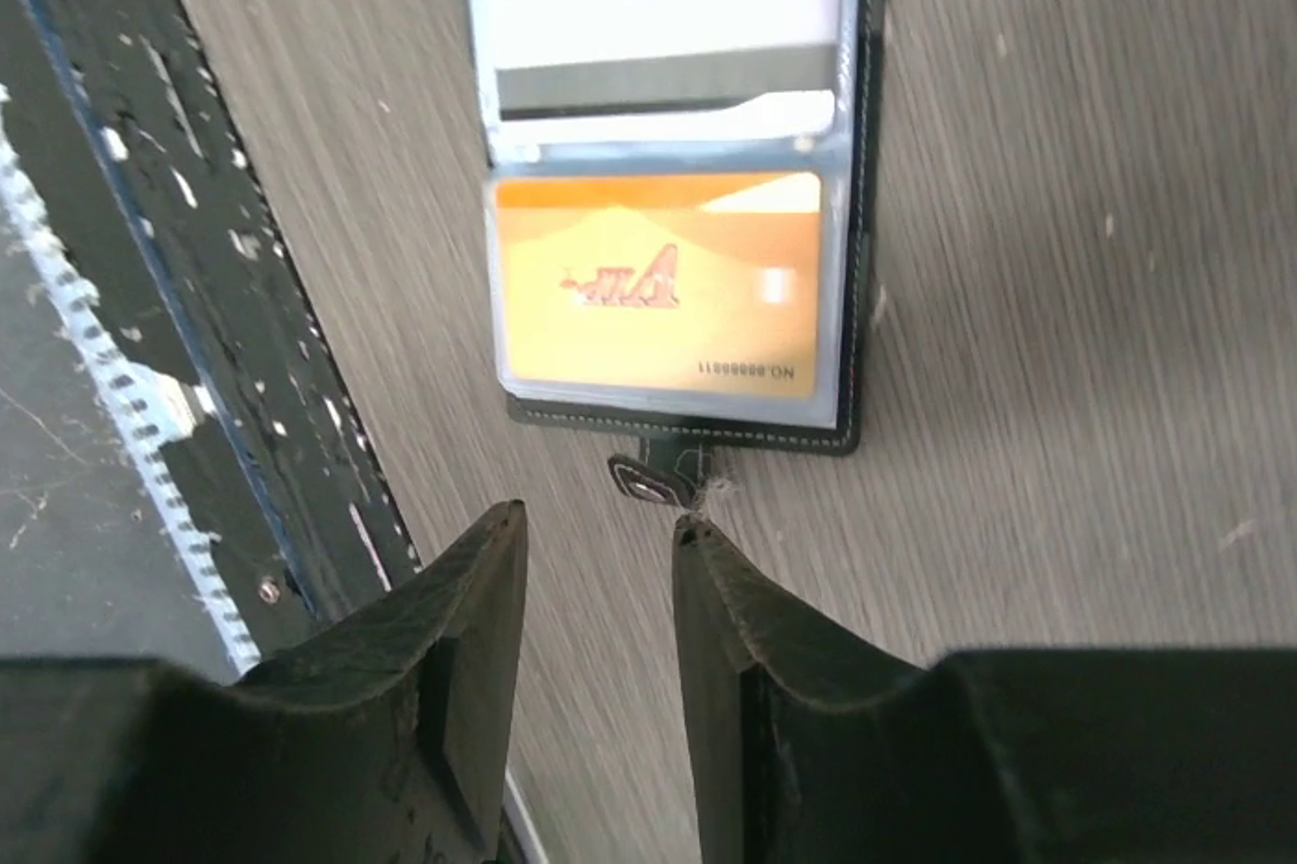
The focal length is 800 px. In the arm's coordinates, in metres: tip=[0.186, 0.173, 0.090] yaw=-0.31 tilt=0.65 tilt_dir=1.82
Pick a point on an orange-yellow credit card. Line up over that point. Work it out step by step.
Orange-yellow credit card: at (663, 280)
Going straight down, the gripper lands at: (700, 414)
Gap right in the picture ≈ -0.011 m
Gap up in the picture ≈ 0.035 m
Picture right, in the arm's axes = (cos(yaw), sin(yaw)) = (cos(-0.31), sin(-0.31)) = (0.952, -0.305)
Picture up, in the arm's axes = (-sin(yaw), cos(yaw)) = (0.305, 0.952)
Move = gap right · picture right + gap up · picture up = -0.011 · (0.952, -0.305) + 0.035 · (0.305, 0.952) = (0.000, 0.037) m
New position = tip + move = (0.186, 0.173) + (0.000, 0.037) = (0.186, 0.210) m
Length of the move = √(0.000² + 0.037²) = 0.037 m
Already lined up (within 0.02 m)? 0.037 ≥ 0.02, so no
